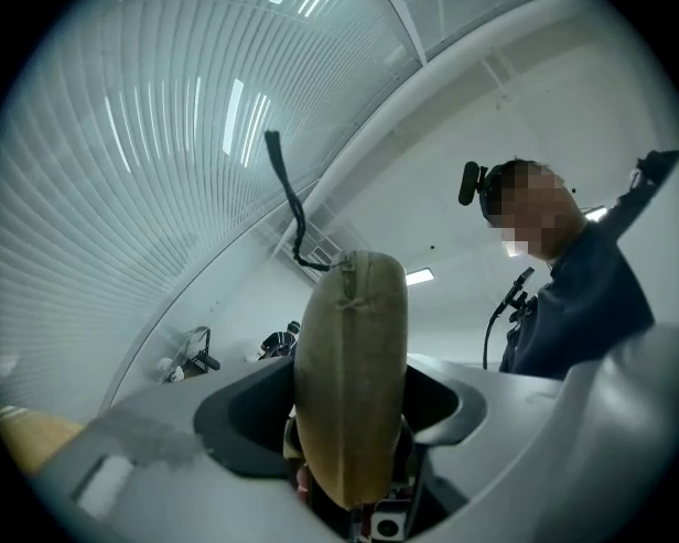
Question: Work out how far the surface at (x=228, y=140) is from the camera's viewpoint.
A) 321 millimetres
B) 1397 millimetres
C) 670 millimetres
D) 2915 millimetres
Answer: A)

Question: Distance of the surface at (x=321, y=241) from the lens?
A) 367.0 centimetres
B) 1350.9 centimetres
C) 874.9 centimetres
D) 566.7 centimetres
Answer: A)

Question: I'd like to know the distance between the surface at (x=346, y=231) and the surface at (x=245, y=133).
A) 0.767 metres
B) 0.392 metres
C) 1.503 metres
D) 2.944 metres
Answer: D)

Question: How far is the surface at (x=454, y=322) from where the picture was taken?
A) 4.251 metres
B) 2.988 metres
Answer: B)

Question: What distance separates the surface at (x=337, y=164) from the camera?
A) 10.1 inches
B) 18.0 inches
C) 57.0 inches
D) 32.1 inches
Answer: C)

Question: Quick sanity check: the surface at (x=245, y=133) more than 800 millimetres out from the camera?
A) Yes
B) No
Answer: B)

